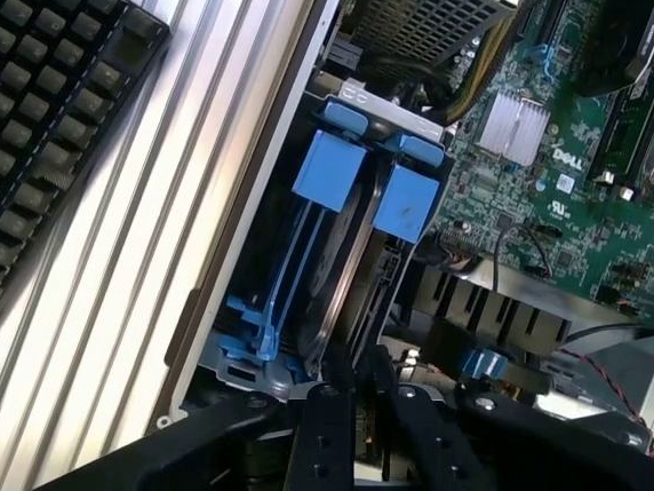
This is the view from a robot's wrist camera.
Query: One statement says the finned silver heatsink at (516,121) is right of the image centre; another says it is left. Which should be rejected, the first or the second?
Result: The second.
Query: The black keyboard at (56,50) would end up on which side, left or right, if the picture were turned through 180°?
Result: Right.
